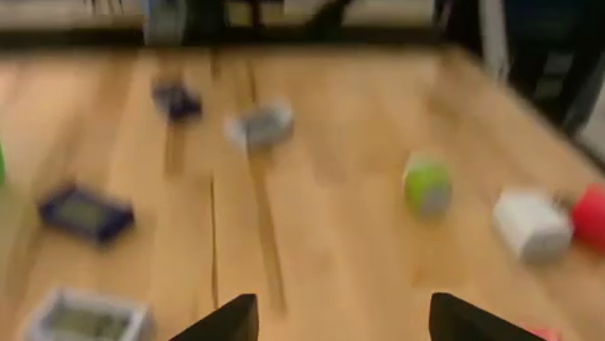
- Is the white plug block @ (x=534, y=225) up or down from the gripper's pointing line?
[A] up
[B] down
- [B] down
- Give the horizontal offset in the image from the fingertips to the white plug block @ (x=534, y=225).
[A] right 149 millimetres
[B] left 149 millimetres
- [A] right 149 millimetres
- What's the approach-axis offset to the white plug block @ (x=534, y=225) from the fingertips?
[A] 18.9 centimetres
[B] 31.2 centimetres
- [A] 18.9 centimetres
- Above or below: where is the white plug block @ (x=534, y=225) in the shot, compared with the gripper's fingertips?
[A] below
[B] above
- [B] above
